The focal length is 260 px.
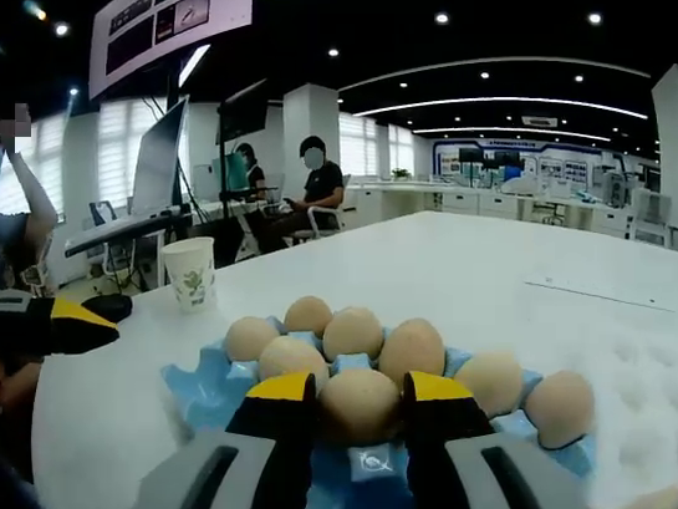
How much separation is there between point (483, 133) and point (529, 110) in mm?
1395

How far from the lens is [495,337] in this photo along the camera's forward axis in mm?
204

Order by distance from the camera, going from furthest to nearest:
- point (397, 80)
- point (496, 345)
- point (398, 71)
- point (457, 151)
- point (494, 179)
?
point (457, 151), point (494, 179), point (397, 80), point (398, 71), point (496, 345)

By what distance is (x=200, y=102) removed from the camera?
3.768 meters

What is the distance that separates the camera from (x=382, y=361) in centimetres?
14.2

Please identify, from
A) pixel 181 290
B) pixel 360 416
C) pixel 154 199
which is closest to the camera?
pixel 360 416

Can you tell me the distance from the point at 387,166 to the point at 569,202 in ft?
15.270

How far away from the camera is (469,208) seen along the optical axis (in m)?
2.358

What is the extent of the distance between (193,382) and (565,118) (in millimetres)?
7012

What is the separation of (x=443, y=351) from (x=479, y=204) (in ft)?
8.447

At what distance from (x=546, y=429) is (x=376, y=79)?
4.824m

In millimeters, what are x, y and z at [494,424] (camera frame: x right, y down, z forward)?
(69, 79, 86)

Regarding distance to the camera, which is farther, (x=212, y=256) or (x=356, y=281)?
(x=356, y=281)

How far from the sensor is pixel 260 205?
6.828 ft

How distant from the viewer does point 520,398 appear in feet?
0.305

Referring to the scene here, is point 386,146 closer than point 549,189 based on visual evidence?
No

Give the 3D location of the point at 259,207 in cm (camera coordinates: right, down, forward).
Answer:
(-65.8, -38.5, 207.2)

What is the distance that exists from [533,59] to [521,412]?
4.235 m

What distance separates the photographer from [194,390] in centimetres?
14.4

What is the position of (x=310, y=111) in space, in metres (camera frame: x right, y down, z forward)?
(-0.517, -2.395, 3.935)

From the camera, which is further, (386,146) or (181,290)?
(386,146)

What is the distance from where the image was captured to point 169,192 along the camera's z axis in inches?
17.00

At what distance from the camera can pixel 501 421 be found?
3.34 inches
